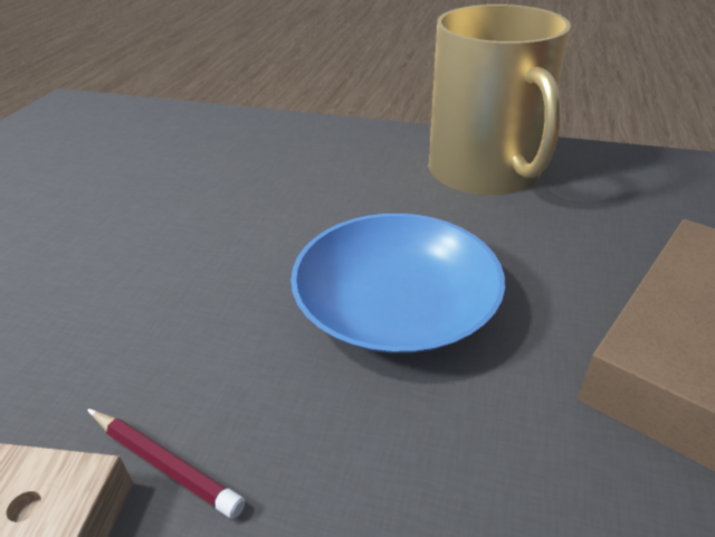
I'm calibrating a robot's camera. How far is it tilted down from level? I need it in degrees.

Around 39 deg.

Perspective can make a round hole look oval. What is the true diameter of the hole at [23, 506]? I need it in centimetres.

Around 1.3 cm.

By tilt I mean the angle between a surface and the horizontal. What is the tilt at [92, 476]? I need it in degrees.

Around 0 deg.

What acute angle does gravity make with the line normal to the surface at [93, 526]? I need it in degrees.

Around 90 deg.

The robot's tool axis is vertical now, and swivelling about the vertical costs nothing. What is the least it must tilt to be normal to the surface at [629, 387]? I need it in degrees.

Around 90 deg.

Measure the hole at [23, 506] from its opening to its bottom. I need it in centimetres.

Around 0.6 cm.

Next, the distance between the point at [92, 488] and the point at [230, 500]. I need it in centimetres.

Around 5.6 cm.

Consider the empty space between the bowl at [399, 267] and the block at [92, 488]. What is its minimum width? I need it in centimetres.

Around 10.8 cm.

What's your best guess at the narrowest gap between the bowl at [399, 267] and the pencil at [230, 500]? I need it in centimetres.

Around 8.6 cm.

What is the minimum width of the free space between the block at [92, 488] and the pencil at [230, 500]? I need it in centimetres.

Around 0.9 cm.

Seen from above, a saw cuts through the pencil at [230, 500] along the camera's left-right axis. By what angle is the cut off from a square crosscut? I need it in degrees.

Around 57 deg.

